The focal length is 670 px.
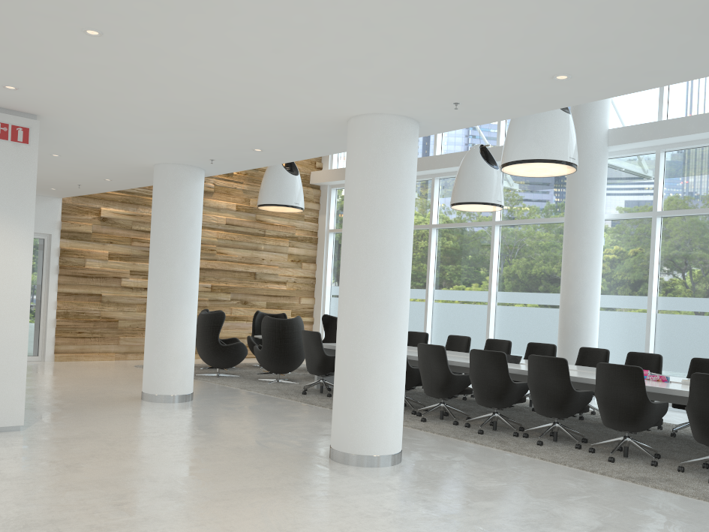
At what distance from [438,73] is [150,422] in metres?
4.81

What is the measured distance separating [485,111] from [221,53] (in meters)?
2.25

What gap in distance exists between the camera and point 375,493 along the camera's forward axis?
4953mm

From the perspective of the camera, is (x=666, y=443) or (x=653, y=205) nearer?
(x=666, y=443)

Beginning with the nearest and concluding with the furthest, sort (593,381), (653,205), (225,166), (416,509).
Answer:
(416,509)
(593,381)
(225,166)
(653,205)

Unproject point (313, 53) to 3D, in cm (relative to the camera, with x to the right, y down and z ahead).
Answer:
(-27, -143, 458)

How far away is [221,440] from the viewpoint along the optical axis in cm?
648

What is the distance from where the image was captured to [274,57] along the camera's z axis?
469 cm

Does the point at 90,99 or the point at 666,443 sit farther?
the point at 666,443

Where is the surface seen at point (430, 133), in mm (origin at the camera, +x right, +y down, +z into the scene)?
(729, -1273, 6484)

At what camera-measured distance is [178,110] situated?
6.18 m

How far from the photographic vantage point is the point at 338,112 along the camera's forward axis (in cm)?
597

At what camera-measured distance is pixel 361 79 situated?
5.06 metres

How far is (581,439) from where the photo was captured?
7.49m

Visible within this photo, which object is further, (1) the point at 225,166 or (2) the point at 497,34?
(1) the point at 225,166

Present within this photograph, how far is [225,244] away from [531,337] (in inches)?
273

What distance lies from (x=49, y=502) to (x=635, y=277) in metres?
9.88

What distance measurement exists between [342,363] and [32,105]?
3.74 metres

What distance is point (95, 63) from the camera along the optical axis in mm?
5025

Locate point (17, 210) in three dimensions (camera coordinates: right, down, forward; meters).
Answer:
(-3.25, -0.53, 6.47)

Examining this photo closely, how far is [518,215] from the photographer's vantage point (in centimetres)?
1314

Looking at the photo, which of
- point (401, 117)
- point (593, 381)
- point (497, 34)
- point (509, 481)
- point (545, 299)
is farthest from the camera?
point (545, 299)

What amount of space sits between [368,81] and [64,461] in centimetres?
391
